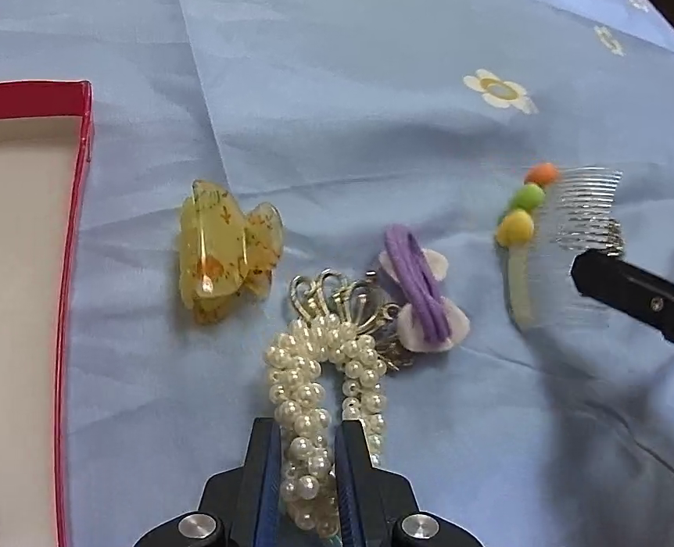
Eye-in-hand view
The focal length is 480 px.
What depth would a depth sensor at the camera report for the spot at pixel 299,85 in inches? ~8.7 inches
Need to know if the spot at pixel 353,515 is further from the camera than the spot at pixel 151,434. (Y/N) N
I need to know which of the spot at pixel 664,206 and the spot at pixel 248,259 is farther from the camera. the spot at pixel 664,206
